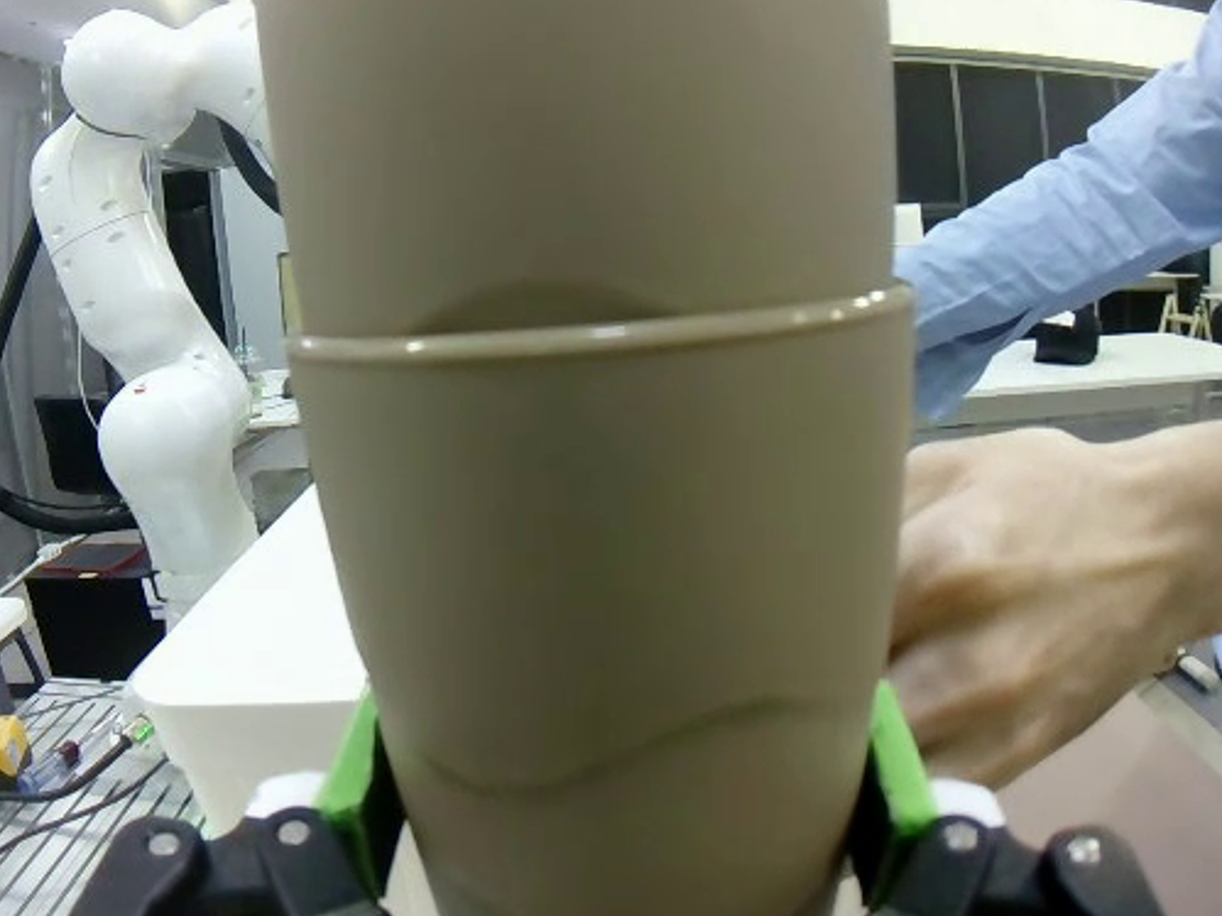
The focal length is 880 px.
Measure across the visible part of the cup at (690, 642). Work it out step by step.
True size ≈ 6.4 cm
Endpoints: (368, 669), (888, 626)
Size in the image = √((888 - 368)² + (669 - 626)²) = 522 px
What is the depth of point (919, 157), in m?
5.424
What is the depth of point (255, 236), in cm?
544.5
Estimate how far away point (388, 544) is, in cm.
9.2
